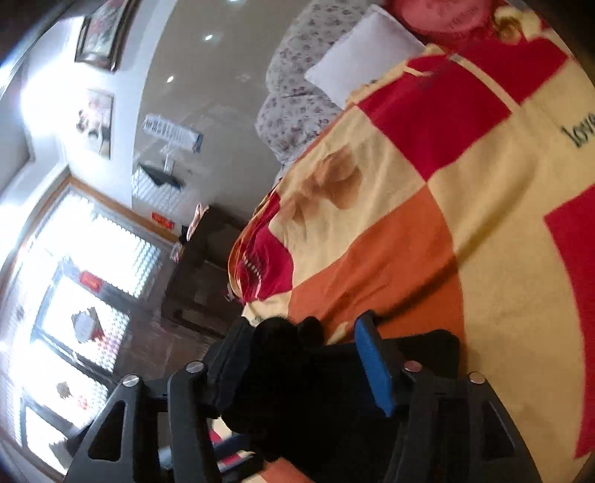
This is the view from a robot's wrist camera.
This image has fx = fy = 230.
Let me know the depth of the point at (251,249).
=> 44.4 centimetres.
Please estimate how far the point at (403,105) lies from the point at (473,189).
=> 10.7 centimetres.
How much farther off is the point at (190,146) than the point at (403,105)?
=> 106.7 centimetres.
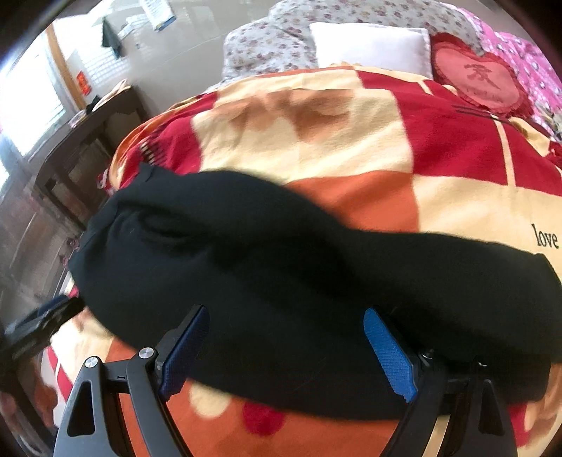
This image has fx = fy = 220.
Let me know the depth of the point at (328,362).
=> 10.1 centimetres.
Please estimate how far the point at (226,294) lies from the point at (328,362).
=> 7.5 centimetres.
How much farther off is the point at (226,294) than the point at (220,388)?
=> 3.0 centimetres.
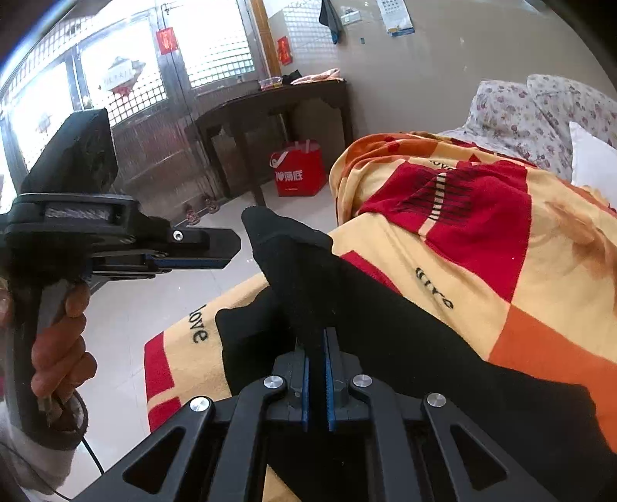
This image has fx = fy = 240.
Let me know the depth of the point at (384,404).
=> 6.2 centimetres.
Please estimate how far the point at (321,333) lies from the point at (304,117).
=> 181.5 centimetres.
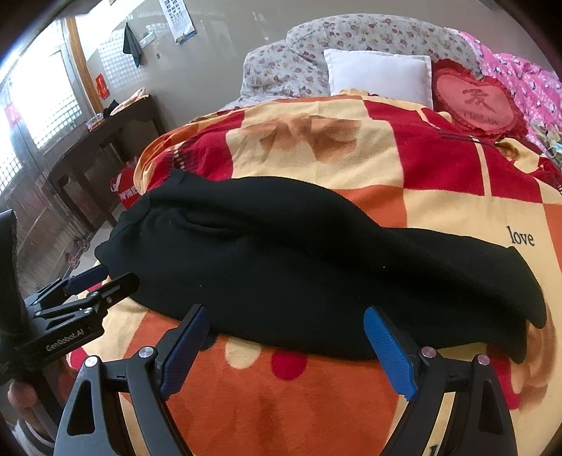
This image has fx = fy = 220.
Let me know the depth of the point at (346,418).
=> 9.8 centimetres.
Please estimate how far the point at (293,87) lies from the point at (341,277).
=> 77.1 centimetres.
